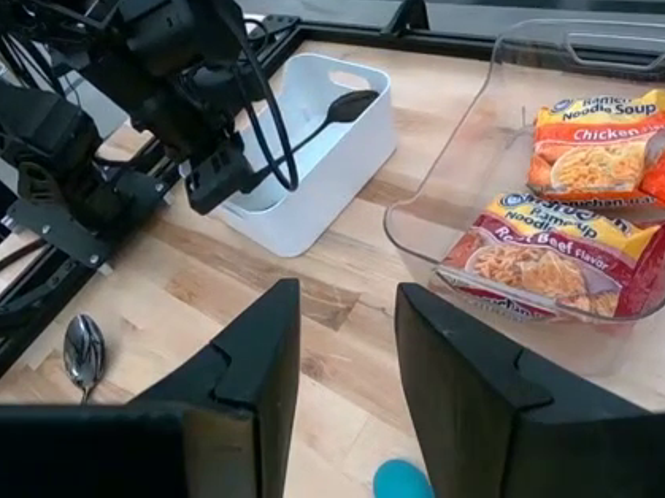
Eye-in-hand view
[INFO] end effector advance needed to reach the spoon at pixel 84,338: 31.8 cm
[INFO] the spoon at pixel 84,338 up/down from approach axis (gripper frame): down: 22.4 cm
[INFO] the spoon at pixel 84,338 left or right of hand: left
